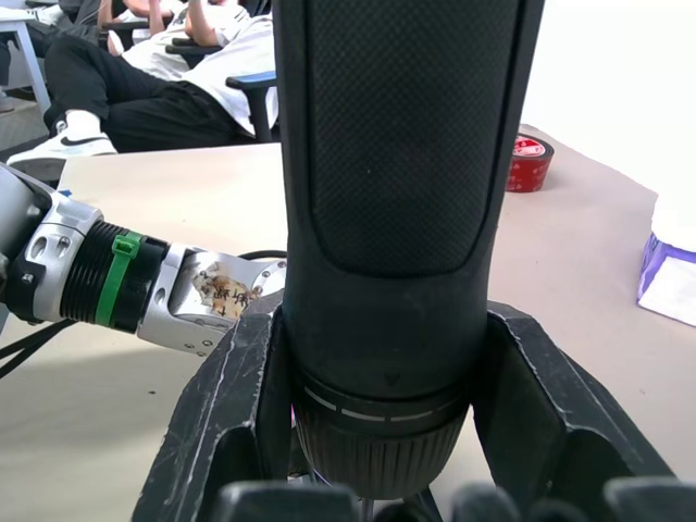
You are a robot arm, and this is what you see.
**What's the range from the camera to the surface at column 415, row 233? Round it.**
I'd estimate 6 centimeters.

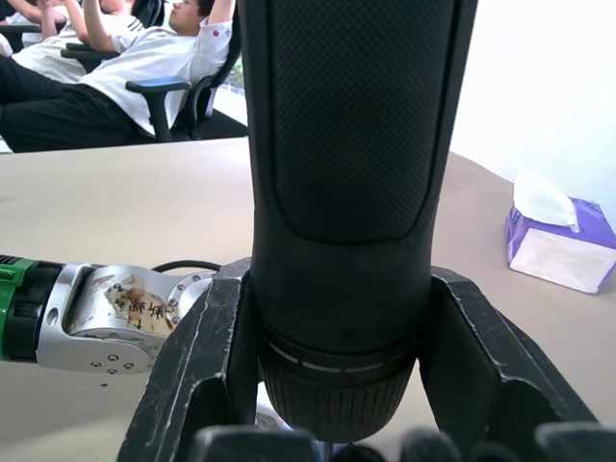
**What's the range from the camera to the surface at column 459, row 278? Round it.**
I'd estimate 8 centimeters.

